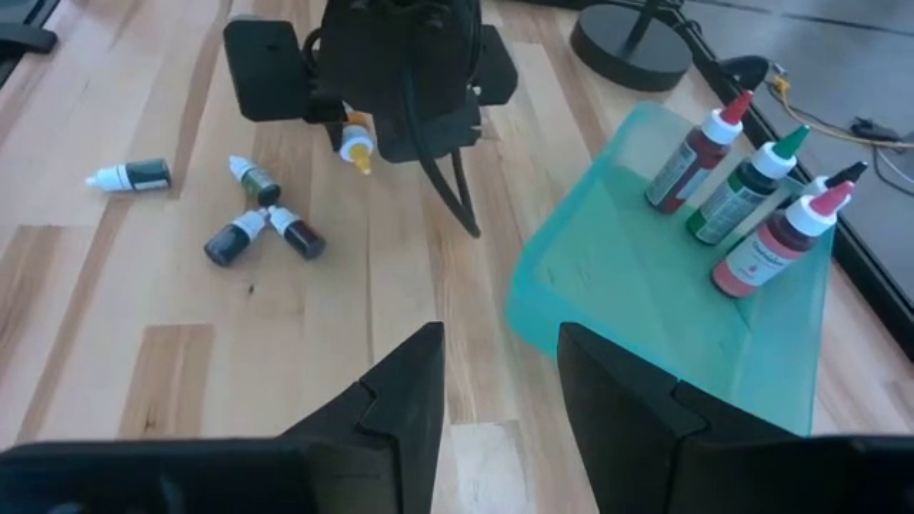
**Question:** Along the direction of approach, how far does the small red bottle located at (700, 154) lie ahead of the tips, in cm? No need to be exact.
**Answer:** 29

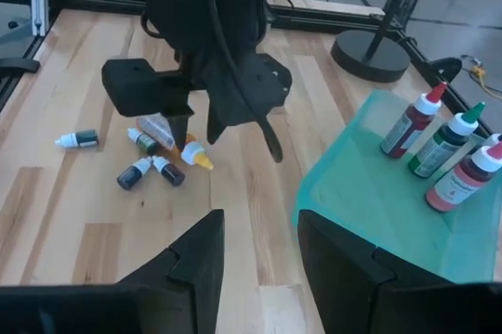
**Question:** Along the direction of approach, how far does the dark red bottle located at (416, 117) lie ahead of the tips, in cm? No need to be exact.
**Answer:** 29

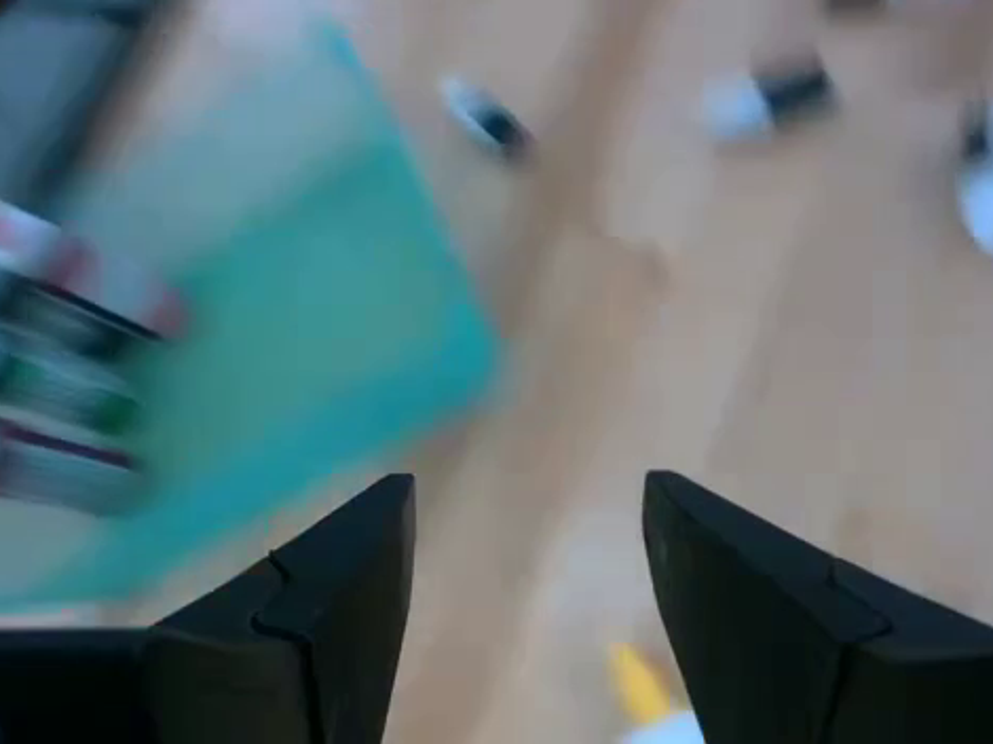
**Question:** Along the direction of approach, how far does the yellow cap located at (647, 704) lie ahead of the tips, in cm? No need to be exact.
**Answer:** 6

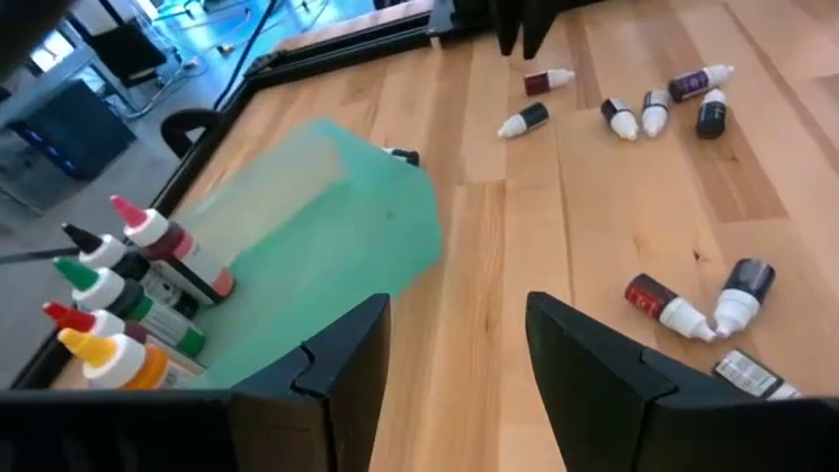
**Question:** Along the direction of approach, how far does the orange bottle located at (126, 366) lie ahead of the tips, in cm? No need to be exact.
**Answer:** 10

